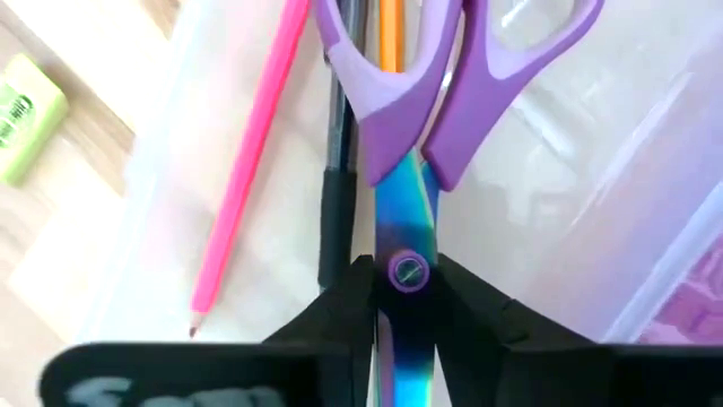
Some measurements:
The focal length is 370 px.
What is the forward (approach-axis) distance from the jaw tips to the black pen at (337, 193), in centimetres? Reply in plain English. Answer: Something like 1.3 centimetres.
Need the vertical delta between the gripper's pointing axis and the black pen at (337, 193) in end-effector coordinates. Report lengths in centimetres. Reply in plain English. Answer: Nudge it 1.9 centimetres up.
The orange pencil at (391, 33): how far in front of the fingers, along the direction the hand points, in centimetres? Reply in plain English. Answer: 1.5 centimetres ahead.
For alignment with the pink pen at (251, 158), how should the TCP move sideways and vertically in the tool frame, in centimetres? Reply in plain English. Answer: You'd go 4.9 centimetres left and 2.6 centimetres up.
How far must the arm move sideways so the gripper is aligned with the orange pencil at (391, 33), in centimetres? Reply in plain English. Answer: 0.3 centimetres left to line up with the orange pencil at (391, 33).
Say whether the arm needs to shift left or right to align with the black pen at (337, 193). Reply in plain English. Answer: The answer is left.
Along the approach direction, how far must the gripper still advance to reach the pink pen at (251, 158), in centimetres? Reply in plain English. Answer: Looks like 2.8 centimetres.
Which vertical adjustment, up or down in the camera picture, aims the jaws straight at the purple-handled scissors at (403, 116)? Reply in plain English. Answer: Needs to go up.
